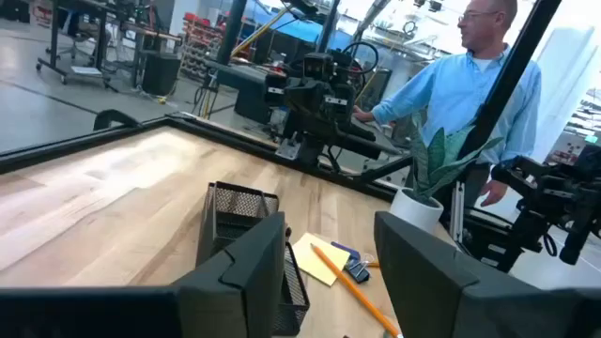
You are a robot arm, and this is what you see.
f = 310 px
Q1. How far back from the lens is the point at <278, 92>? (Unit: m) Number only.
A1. 0.644

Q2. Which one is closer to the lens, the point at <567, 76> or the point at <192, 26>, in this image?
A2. point at <567, 76>

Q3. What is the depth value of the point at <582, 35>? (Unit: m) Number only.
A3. 2.749

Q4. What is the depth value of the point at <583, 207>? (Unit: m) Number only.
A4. 0.616

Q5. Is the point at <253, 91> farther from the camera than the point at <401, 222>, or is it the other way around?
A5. point at <253, 91>

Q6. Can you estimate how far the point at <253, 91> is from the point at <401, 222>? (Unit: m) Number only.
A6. 1.096

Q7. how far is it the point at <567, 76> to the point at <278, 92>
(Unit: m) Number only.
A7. 3.475

